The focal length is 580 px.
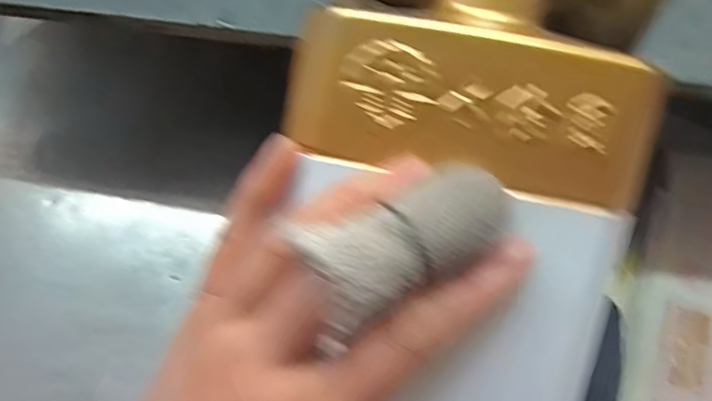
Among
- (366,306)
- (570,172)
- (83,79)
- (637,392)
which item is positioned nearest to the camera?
(366,306)

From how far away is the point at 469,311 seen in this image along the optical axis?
168 millimetres

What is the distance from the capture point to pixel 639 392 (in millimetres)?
330

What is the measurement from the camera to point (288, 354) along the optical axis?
162mm

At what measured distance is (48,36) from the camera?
45.0 cm

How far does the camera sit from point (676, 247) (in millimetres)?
357

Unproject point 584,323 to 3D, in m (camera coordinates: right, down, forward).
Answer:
(0.074, 0.040, 0.189)

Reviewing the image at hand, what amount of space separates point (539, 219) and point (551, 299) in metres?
0.027

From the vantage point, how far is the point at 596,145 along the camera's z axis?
6.74 inches

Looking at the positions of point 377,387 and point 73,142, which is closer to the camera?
point 377,387

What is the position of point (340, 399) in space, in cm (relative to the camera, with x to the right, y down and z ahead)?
(-0.4, 5.5, 16.0)

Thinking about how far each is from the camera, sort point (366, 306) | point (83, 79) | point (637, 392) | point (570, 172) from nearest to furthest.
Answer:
point (366, 306) < point (570, 172) < point (637, 392) < point (83, 79)

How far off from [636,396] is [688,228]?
107mm

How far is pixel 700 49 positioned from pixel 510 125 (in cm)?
15.2

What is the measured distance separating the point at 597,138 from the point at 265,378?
11.8 cm

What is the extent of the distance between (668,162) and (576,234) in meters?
0.223

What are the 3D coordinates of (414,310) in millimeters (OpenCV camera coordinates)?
(16, 31, 162)

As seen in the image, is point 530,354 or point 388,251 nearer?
point 388,251

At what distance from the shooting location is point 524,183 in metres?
0.176

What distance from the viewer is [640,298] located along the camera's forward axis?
352mm

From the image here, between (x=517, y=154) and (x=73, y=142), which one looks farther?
(x=73, y=142)

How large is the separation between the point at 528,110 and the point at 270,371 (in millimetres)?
106

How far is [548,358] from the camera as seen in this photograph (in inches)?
7.31
